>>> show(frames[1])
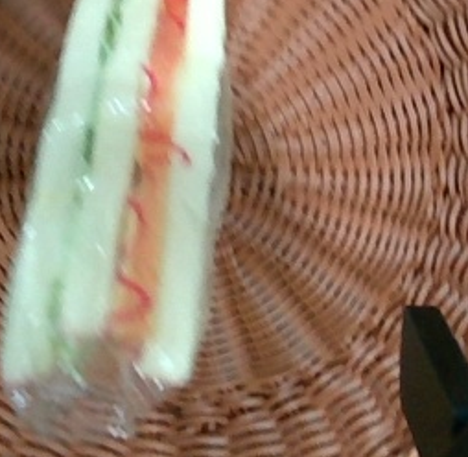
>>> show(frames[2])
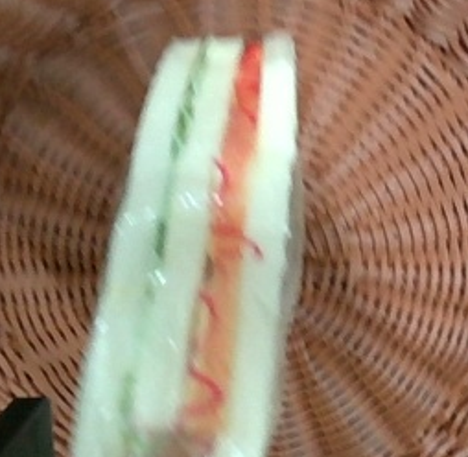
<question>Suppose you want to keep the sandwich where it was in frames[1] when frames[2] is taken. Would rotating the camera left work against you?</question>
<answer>yes</answer>
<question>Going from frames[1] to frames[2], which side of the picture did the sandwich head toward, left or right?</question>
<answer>right</answer>
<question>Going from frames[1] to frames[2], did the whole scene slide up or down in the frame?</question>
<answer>down</answer>
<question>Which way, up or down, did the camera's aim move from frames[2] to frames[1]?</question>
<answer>down</answer>
